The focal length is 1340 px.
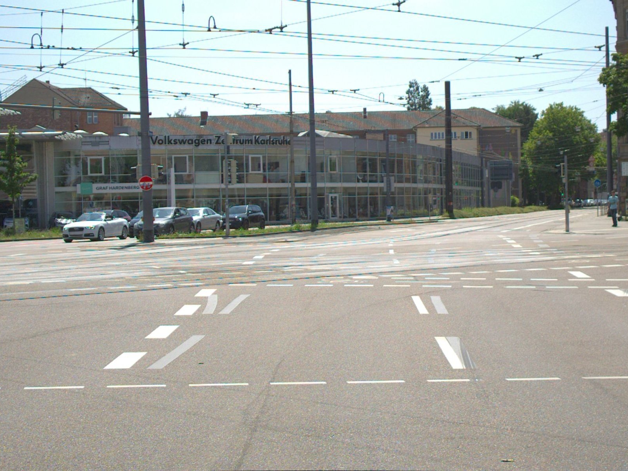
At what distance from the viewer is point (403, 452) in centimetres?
853

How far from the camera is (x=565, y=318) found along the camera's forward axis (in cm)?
1825

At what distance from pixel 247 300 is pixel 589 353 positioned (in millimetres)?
7713

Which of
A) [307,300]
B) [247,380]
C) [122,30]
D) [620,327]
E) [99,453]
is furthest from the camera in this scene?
[122,30]

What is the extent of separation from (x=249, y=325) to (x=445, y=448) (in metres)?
8.87

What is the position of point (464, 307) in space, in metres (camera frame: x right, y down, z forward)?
(2.21, 1.06, 19.81)

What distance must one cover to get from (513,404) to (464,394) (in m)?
0.64

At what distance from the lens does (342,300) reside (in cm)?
2100

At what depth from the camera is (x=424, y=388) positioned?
11.5 metres

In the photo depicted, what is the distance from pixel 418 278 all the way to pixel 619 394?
14422 mm

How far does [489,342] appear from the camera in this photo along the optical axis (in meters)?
15.4

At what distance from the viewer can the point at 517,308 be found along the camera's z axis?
19597mm

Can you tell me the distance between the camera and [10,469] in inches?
314

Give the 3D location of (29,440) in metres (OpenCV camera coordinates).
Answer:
(-1.88, 1.35, 8.91)

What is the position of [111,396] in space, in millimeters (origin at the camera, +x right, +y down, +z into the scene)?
(-1684, 1327, 11188)

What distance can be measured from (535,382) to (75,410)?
4.14 metres

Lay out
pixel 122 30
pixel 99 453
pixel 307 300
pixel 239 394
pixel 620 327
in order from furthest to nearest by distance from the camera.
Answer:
1. pixel 122 30
2. pixel 307 300
3. pixel 620 327
4. pixel 239 394
5. pixel 99 453

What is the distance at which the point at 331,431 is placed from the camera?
934cm

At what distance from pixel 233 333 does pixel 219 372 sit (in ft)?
12.1

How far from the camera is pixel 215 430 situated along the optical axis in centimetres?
938

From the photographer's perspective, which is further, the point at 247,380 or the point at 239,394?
the point at 247,380

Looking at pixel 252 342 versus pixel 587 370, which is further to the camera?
pixel 252 342

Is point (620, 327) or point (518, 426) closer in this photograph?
point (518, 426)
